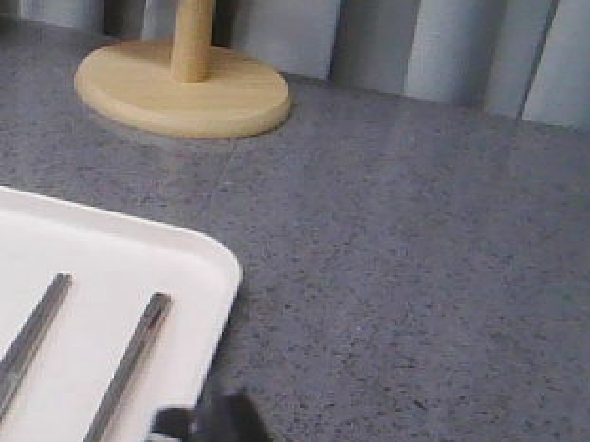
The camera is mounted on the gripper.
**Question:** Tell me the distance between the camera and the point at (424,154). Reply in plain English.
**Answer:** The point at (424,154) sits about 0.614 metres away.

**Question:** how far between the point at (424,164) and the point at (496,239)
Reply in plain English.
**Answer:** 0.090 metres or so.

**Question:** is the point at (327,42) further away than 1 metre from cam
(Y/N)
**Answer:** N

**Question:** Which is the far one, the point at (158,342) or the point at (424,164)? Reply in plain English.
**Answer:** The point at (424,164).

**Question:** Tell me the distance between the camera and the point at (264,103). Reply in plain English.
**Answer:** Its depth is about 0.615 metres.

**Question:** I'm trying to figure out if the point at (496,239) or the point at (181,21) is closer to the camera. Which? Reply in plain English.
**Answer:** The point at (496,239) is the nearer one.

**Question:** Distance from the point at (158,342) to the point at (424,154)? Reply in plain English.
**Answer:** 0.279 metres or so.

